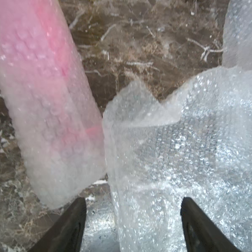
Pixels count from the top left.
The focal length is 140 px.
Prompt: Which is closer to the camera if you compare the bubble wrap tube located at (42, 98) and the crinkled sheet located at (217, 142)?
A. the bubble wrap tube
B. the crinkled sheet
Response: A.

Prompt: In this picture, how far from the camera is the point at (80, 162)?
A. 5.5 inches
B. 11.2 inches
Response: A.

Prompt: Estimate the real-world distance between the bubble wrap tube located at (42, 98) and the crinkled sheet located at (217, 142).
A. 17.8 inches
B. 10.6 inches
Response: B.

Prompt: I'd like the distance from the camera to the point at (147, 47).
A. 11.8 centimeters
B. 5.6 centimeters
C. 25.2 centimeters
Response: C.

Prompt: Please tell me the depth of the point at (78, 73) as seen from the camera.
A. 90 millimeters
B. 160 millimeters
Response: B.

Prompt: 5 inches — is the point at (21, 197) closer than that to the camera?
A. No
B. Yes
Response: A.

